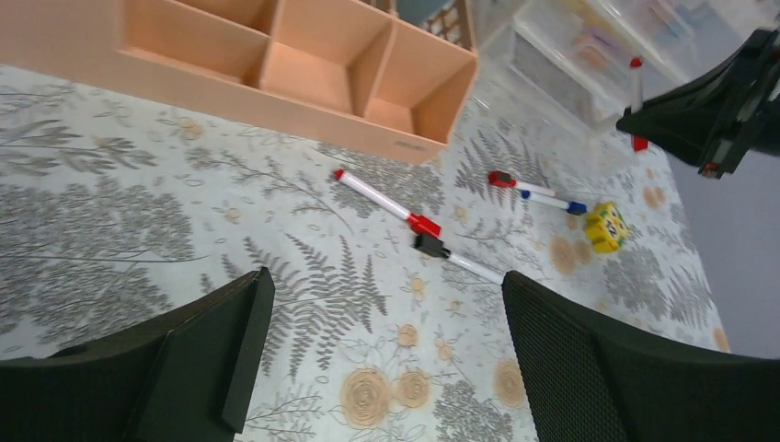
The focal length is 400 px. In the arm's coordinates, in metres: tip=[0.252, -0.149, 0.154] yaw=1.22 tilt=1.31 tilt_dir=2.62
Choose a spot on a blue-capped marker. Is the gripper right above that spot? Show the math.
Blue-capped marker: at (578, 209)
Going straight down, the gripper lands at: (274, 322)
Gap right in the picture: about 0.350 m
Gap up in the picture: about 0.159 m
Picture right, in the arm's axes = (cos(yaw), sin(yaw)) = (cos(1.22), sin(1.22)) = (0.344, 0.939)
Picture up, in the arm's axes = (-sin(yaw), cos(yaw)) = (-0.939, 0.344)
Move = gap right * picture right + gap up * picture up = 0.350 * (0.344, 0.939) + 0.159 * (-0.939, 0.344) = (-0.029, 0.383) m
Target = tip + move = (0.252, -0.149) + (-0.029, 0.383) = (0.223, 0.234) m
Distance to move = sqrt((-0.029)^2 + 0.383^2) = 0.384 m
Lined up (within 0.02 m)? 0.384 >= 0.02, so no
